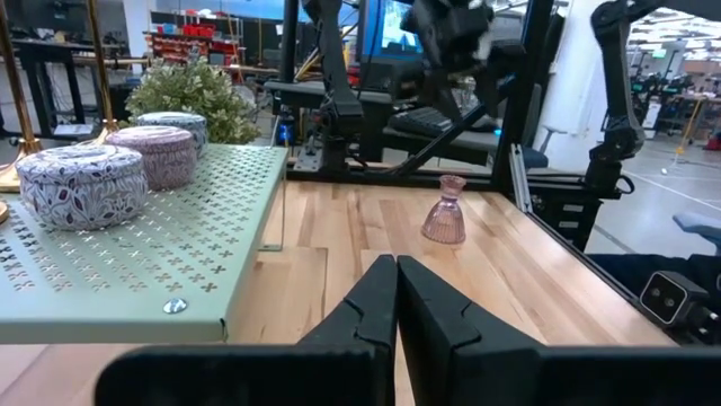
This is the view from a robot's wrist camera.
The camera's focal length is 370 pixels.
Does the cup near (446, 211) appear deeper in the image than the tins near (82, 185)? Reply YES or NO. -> YES
